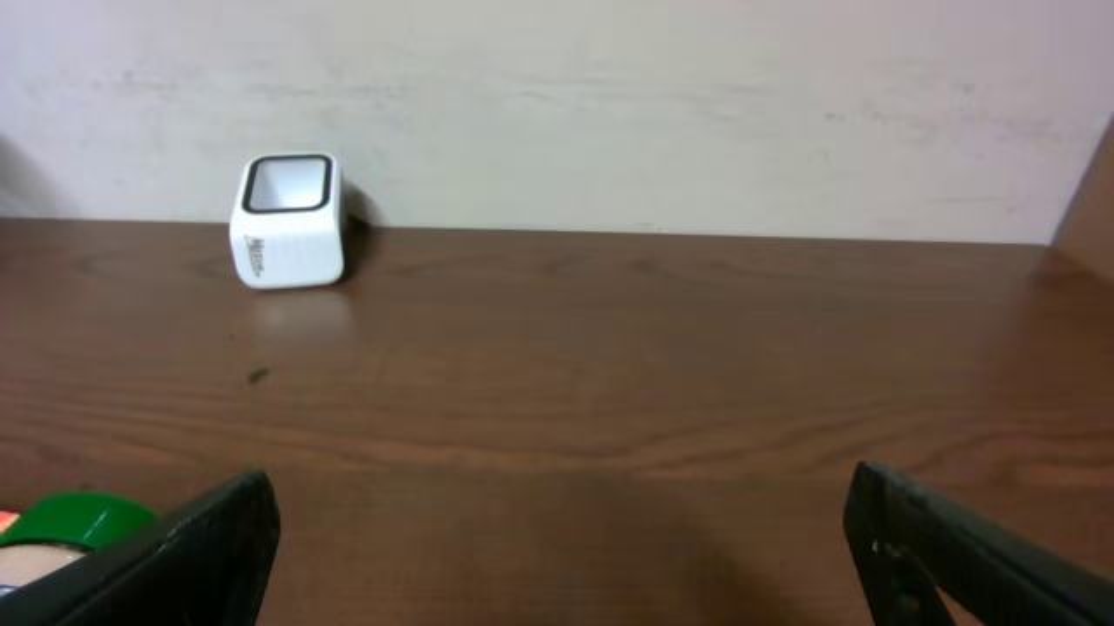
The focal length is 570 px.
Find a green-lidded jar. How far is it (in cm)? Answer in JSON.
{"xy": [72, 520], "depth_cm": 20.9}
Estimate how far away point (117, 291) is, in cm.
48.2
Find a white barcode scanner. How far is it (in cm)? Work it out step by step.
Pixel: (286, 221)
Opposite edges: (230, 220), (343, 220)
Size in the image = 343 - 230 = 113 px
True size ≈ 8.9 cm
Distance from the camera = focal length × true size / size in the image = 570 × 8.9 / 113 = 44.9 cm
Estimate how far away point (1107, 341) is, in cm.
44.3
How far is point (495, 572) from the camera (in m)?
0.263
